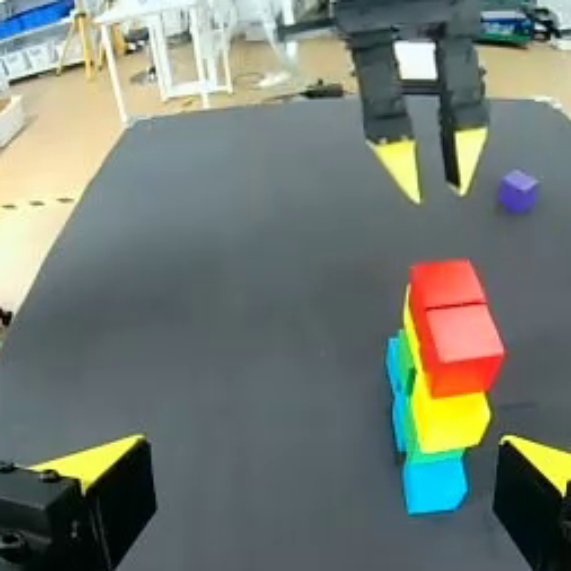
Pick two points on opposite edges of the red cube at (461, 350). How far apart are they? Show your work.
Real size ≈ 4.0 cm
Edges: (454, 307), (469, 394)
Apparent size = √((469 − 454)² + (394 − 307)²) = 88 px
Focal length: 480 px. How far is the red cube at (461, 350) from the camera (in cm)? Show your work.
Depth = focal length × real size / apparent size = 480 × 4.0 / 88 = 21.8 cm
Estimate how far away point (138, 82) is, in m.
3.107
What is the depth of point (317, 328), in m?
0.364
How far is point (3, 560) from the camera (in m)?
0.049
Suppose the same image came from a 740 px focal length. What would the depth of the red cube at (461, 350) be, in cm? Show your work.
Depth = focal length × real size / apparent size = 740 × 4.0 / 88 = 33.6 cm
